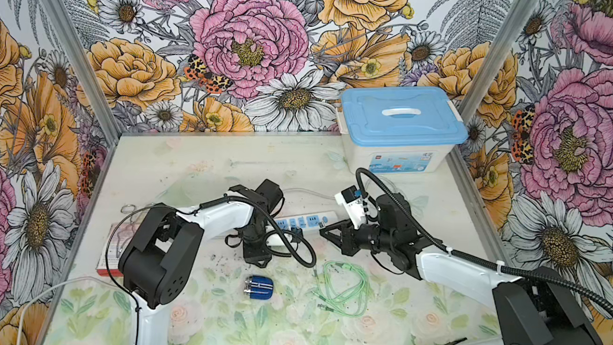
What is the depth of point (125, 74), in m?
1.094
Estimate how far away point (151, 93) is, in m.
1.156
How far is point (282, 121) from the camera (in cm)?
124.7
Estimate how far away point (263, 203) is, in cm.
74.0
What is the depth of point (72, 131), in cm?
102.1
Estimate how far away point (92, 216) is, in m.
1.045
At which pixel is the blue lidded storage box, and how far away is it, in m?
(383, 130), 1.016 m
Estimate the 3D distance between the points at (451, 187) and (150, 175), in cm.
94.6
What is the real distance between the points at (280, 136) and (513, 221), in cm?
75.2
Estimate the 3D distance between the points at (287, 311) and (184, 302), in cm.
25.3
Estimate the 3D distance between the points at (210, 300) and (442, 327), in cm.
55.5
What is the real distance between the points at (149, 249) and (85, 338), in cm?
45.5
